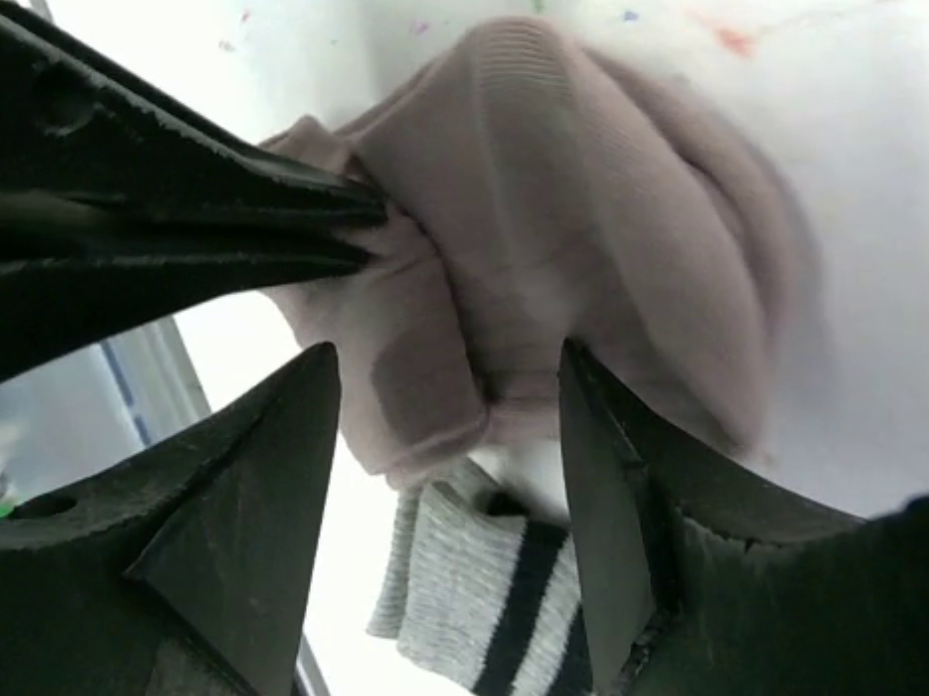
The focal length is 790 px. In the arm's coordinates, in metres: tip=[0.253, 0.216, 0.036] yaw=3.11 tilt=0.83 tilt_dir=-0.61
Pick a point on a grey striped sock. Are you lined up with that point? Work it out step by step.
Grey striped sock: pixel (482, 593)
Spot straight below the gripper: (504, 329)
Offset right in the image ≈ -0.001 m
Offset up in the image ≈ -0.071 m
Image right, in the arm's axes = (cos(yaw), sin(yaw)) = (cos(3.11), sin(3.11)) = (-1.000, 0.032)
Image up, in the arm's axes = (-sin(yaw), cos(yaw)) = (-0.032, -1.000)
Move = offset right × image right + offset up × image up = -0.001 × (-1.000, 0.032) + (-0.071) × (-0.032, -1.000) = (0.003, 0.071) m
Target = tip + move = (0.253, 0.216) + (0.003, 0.071) = (0.256, 0.287) m
Length of the move = √(0.003² + 0.071²) = 0.071 m
Lined up (within 0.02 m)? 0.071 ≥ 0.02, so no
